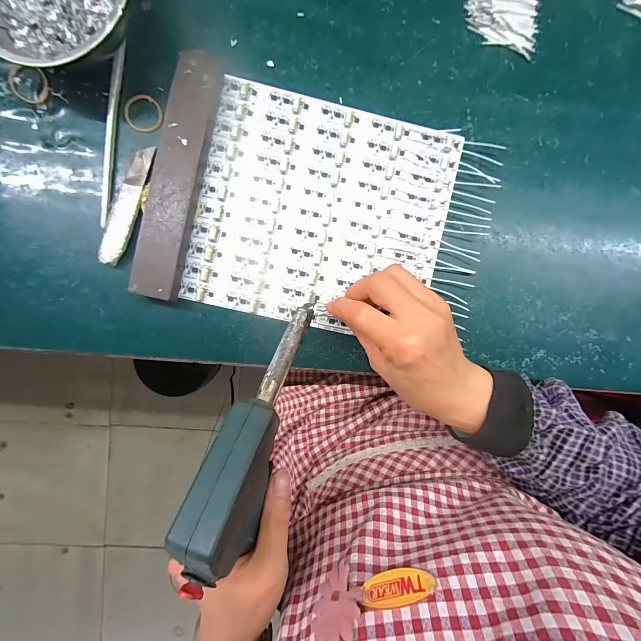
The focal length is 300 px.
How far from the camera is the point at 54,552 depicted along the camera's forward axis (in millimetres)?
1066

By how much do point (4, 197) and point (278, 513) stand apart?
1.105ft

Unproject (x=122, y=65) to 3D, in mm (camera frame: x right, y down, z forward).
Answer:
(-167, -216, 256)

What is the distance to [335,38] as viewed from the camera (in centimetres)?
27.0

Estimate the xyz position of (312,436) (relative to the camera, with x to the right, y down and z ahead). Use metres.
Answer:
(-0.010, 0.134, 0.351)

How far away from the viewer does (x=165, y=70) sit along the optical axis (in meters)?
0.262

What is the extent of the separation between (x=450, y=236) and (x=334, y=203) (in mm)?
111

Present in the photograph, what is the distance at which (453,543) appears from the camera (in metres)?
0.195

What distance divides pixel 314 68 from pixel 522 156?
0.209 meters

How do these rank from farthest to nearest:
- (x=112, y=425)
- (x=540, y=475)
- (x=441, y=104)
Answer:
1. (x=112, y=425)
2. (x=441, y=104)
3. (x=540, y=475)

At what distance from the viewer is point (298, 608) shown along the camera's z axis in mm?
205

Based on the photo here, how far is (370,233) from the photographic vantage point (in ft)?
0.904

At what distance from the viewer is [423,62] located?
27.7cm

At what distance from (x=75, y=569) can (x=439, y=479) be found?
146.1 cm

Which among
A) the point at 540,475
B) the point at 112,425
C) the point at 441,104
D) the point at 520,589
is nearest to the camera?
the point at 520,589

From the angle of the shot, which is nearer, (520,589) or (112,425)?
(520,589)

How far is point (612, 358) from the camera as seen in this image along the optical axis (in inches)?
11.51

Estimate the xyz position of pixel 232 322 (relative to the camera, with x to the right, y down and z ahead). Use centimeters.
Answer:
(-7.9, 0.1, 27.2)

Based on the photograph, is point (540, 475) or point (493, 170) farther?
point (493, 170)

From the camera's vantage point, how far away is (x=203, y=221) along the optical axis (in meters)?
0.265

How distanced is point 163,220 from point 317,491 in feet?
1.013

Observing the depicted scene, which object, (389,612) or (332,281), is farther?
(332,281)

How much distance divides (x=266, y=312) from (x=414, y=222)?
0.158 metres
